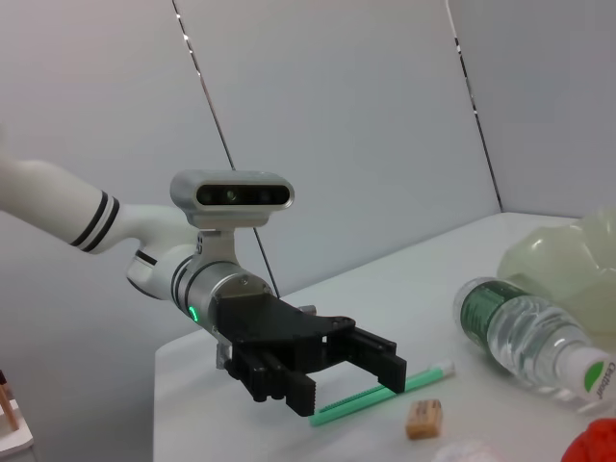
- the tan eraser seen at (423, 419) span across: 2.5 centimeters
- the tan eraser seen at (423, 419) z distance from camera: 41.8 centimeters
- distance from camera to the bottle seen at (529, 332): 41.4 centimeters
